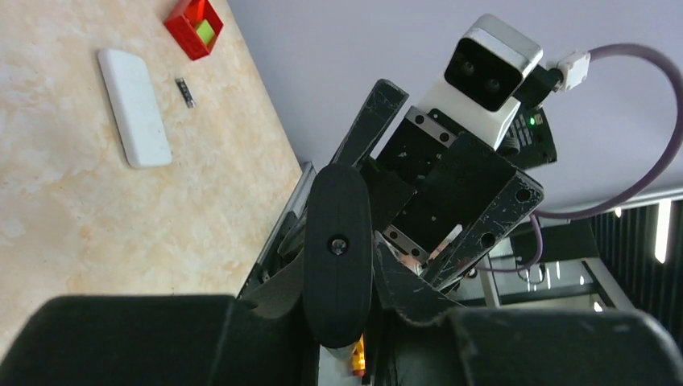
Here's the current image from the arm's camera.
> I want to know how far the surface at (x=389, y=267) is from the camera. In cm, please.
Approx. 11.3 cm.
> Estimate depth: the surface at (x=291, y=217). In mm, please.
Approx. 727 mm.
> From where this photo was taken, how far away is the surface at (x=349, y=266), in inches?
Approx. 3.0 in.
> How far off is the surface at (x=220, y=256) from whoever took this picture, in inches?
Approx. 19.6 in.
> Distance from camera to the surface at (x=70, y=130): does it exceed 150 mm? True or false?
True.
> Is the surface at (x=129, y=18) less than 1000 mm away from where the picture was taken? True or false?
True.
